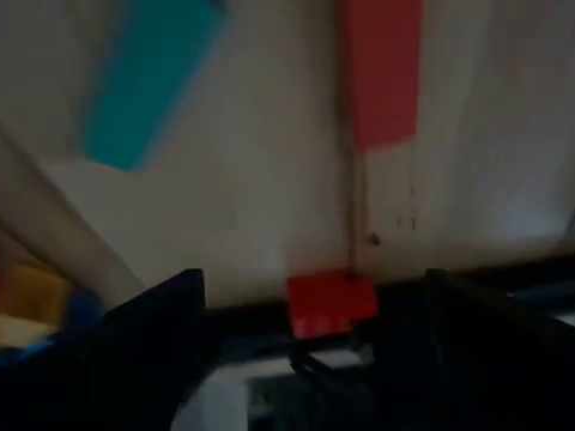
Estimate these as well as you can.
As the crow flies, the surface at (398, 172) to the surface at (153, 96) is 4.7 inches.
The surface at (31, 224) has a depth from the camera of 7.6 inches.
The z-distance from the camera to the surface at (18, 28) is 4.8 inches.
